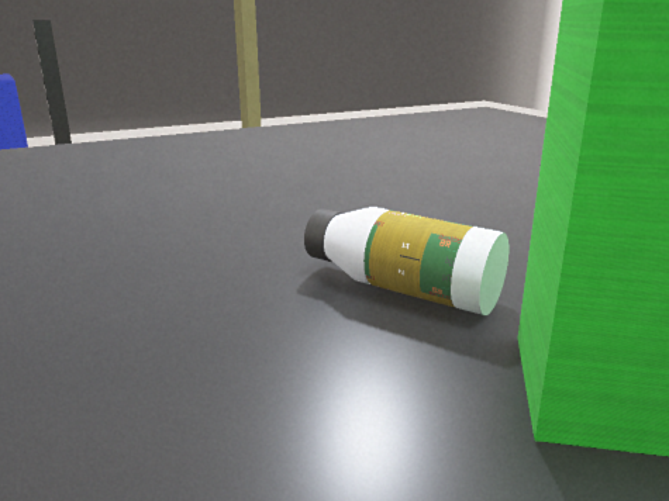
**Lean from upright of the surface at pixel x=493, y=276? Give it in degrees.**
0 deg.

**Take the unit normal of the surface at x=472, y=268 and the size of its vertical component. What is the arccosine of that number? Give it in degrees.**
64 deg.

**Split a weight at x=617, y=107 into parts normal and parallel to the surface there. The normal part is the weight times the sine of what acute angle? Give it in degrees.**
0 deg.

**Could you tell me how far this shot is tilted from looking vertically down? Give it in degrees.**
68 deg.

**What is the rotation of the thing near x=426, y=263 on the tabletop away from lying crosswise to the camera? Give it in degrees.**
34 deg.

